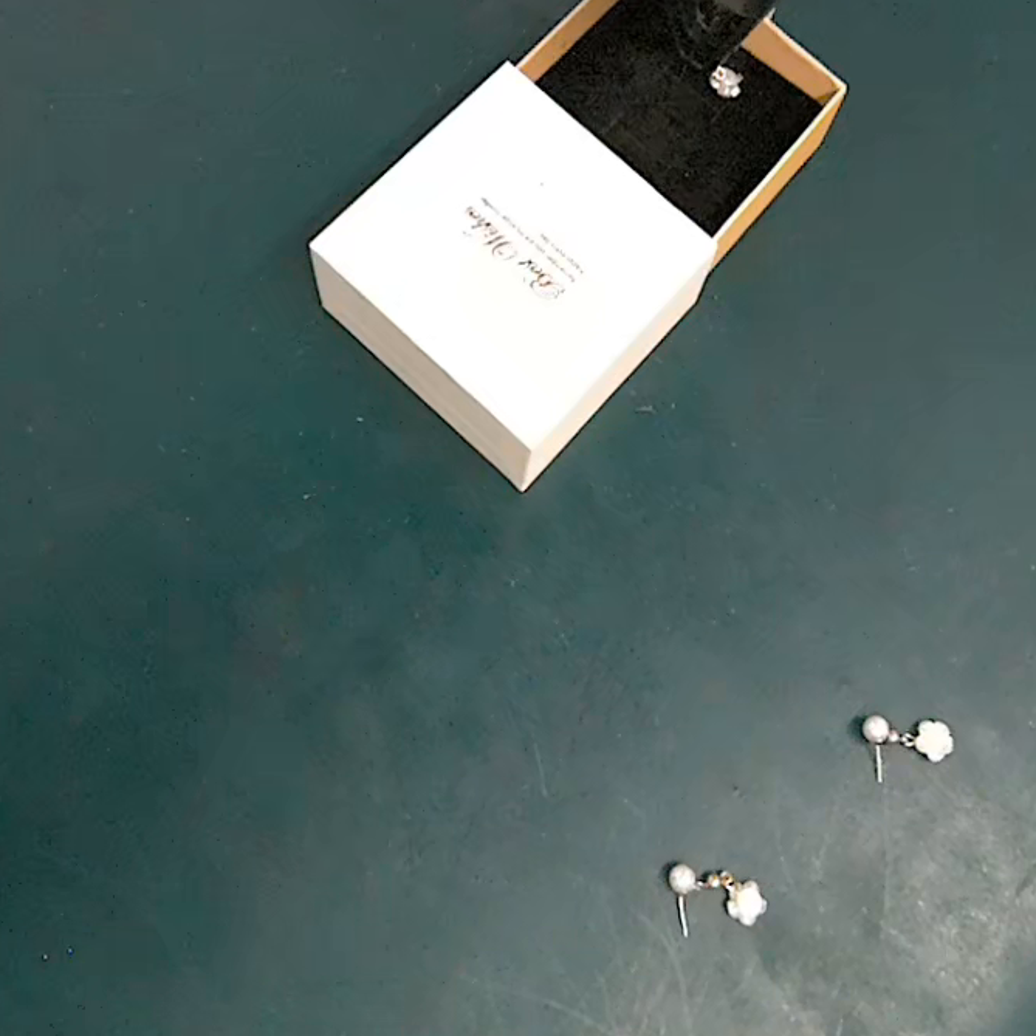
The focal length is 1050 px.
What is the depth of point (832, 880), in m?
0.320
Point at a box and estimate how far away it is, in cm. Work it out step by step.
Position in the image: (514, 264)
Opposite edges: (471, 96), (695, 298)
Apparent span = √((695 - 471)² + (298 - 96)²) = 302 px
Actual span ≈ 9.5 cm
Depth = focal length · actual span / apparent span = 1050 · 9.5 / 302 = 33.0 cm
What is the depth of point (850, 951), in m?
0.316
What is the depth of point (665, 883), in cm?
31.5
